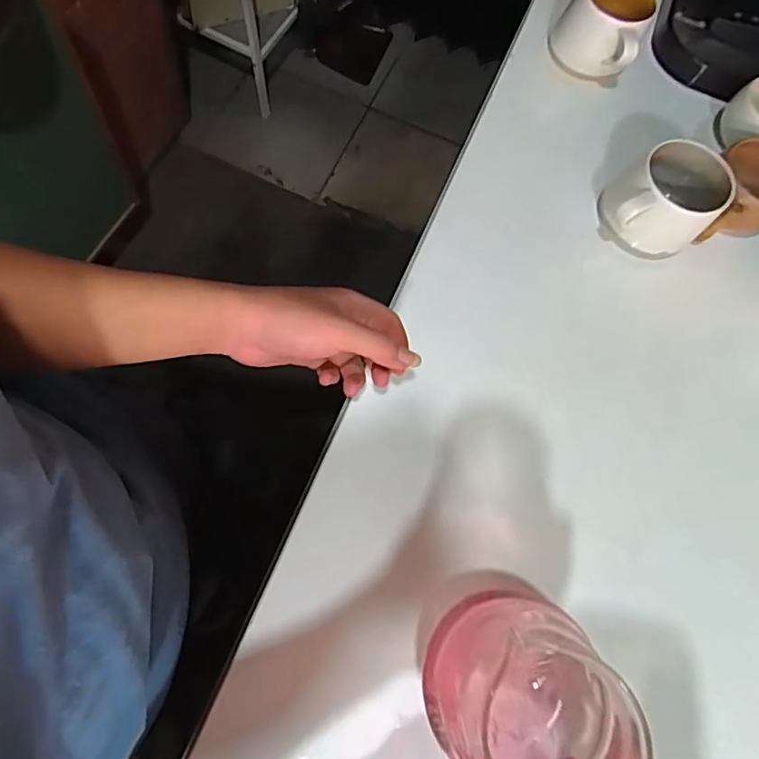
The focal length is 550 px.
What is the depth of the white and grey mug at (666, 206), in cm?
51.1
